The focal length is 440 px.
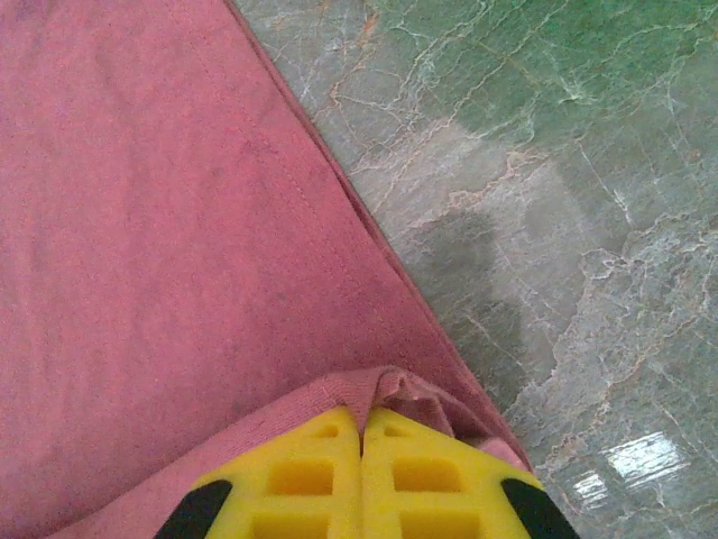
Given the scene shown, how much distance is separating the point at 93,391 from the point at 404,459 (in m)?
0.169

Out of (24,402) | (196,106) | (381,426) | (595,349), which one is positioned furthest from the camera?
(24,402)

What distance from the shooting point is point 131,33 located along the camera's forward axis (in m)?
0.176

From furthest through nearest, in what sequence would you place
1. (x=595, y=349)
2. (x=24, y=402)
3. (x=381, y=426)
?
1. (x=24, y=402)
2. (x=595, y=349)
3. (x=381, y=426)

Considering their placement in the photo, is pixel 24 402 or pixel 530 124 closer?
pixel 530 124

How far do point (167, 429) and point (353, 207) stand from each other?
4.67 inches

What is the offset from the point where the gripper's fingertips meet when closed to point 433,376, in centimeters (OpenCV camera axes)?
(2.4, 0.4, 6.0)

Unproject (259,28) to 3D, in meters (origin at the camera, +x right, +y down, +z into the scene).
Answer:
(-0.040, -0.090, 0.165)

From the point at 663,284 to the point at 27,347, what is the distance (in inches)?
9.98

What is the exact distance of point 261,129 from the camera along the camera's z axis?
6.57 inches

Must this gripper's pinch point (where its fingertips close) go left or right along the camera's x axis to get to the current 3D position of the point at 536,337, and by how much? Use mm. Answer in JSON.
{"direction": "right", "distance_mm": 60}

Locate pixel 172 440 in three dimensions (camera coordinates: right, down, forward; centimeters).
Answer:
(-7.9, 7.2, 17.9)

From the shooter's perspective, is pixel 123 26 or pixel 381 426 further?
pixel 123 26

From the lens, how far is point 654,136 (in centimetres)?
14.1

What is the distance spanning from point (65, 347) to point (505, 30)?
21.5 cm

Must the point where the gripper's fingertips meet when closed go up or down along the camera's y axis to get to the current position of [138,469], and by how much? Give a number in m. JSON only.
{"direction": "down", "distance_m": 0.051}

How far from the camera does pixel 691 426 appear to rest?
0.470 feet

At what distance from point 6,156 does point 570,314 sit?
0.240 m

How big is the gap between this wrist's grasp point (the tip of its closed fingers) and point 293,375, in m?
0.078

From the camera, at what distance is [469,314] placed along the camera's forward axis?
15.6 centimetres

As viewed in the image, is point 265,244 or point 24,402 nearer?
point 265,244

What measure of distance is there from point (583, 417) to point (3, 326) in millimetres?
242

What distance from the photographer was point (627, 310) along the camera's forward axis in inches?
5.72

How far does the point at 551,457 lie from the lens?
15.2cm

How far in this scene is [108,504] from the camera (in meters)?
0.181

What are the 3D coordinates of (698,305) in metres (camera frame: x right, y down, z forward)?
(0.109, 0.013, 0.141)

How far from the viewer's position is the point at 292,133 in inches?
6.48
